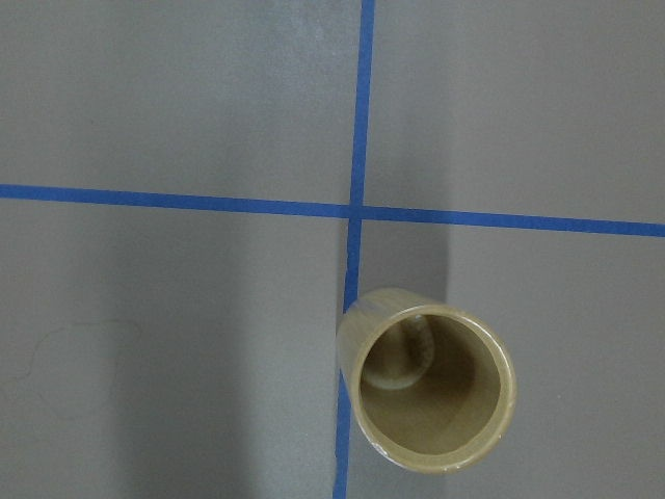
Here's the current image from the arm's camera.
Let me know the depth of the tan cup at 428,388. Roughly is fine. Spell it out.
Thirteen inches
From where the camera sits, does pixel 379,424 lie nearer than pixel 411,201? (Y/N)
Y
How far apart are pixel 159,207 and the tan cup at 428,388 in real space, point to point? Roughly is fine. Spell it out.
Nine inches
